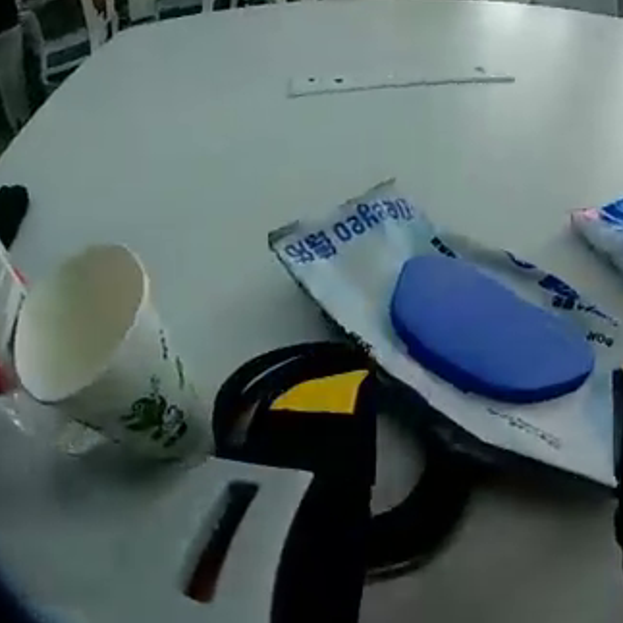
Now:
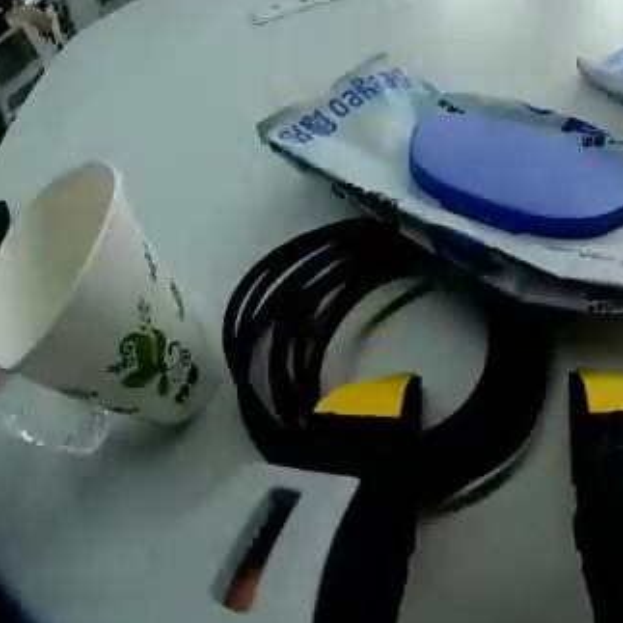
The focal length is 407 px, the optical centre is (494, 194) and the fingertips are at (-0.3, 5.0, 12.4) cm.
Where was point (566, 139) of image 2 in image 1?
[539, 296]
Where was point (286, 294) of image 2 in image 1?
[268, 392]
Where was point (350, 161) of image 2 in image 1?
[340, 290]
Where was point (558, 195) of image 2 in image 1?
[508, 362]
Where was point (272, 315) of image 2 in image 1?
[255, 404]
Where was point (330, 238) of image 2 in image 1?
[310, 351]
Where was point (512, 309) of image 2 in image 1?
[446, 451]
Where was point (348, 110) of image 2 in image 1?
[349, 236]
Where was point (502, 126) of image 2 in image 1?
[484, 276]
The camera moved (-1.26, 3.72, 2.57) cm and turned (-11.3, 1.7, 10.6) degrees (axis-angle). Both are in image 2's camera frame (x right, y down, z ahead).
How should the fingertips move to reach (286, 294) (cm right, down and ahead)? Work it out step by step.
Same point in image 1: (268, 392)
Lens distortion: too large to triangulate
Depth by eye ≈ 13.7 cm
Right of the camera ≈ -7.9 cm
Down from the camera ≈ 3.8 cm
Offset = (right, down, depth) - fingertips = (-7.9, 3.8, 13.7) - (-0.3, 5.0, 12.4) = (-7.6, -1.2, 1.3) cm
Between the fingers? no
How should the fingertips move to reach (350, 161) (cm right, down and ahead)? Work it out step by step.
Same point in image 1: (340, 290)
Lens distortion: too large to triangulate
Depth by eye ≈ 16.2 cm
Right of the camera ≈ -6.0 cm
Down from the camera ≈ -1.4 cm
Offset = (right, down, depth) - fingertips = (-6.0, -1.4, 16.2) - (-0.3, 5.0, 12.4) = (-5.7, -6.4, 3.8) cm
Between the fingers? no
